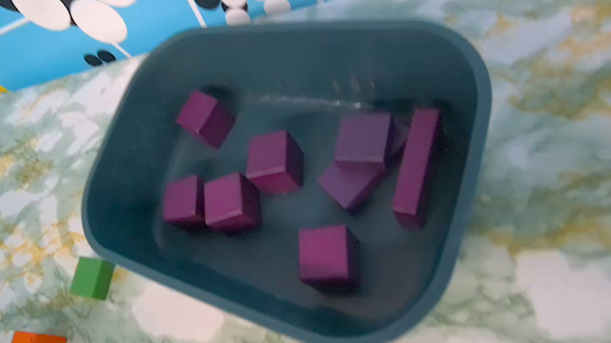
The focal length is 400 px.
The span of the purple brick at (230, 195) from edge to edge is 0.04 m.
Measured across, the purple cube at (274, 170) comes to 0.04 m.
